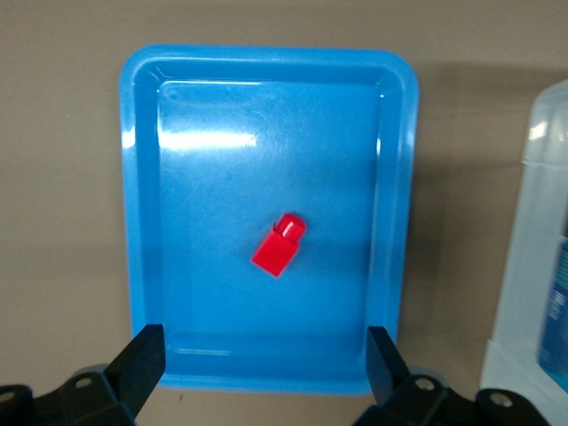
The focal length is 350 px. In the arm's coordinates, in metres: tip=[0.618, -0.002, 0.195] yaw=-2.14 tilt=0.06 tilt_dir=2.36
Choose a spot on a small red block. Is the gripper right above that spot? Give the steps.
Small red block: pixel (279, 248)
Where the gripper would land: (278, 258)
Offset right in the picture ~ 0.001 m
Offset up in the picture ~ 0.010 m
Picture right, in the arm's axes = (cos(yaw), sin(yaw)) = (cos(-2.14), sin(-2.14)) = (-0.539, -0.842)
Picture up, in the arm's axes = (-sin(yaw), cos(yaw)) = (0.842, -0.539)
Move = offset right * picture right + offset up * picture up = 0.001 * (-0.539, -0.842) + 0.010 * (0.842, -0.539) = (0.008, -0.006) m
Goal = tip + move = (0.618, -0.002) + (0.008, -0.006) = (0.626, -0.008) m
Distance to move = sqrt(0.008**2 + (-0.006)**2) = 0.010 m
Lined up (within 0.02 m)? 0.010 < 0.02, so yes
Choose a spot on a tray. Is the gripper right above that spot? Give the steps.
Tray: pixel (243, 137)
Where the gripper would land: (278, 258)
Offset right in the picture ~ -0.032 m
Offset up in the picture ~ 0.115 m
Picture right, in the arm's axes = (cos(yaw), sin(yaw)) = (cos(-2.14), sin(-2.14)) = (-0.539, -0.842)
Picture up, in the arm's axes = (-sin(yaw), cos(yaw)) = (0.842, -0.539)
Move = offset right * picture right + offset up * picture up = -0.032 * (-0.539, -0.842) + 0.115 * (0.842, -0.539) = (0.114, -0.035) m
Goal = tip + move = (0.618, -0.002) + (0.114, -0.035) = (0.732, -0.037) m
Distance to move = sqrt(0.114**2 + (-0.035)**2) = 0.119 m
Lined up (within 0.02 m)? 0.119 >= 0.02, so no
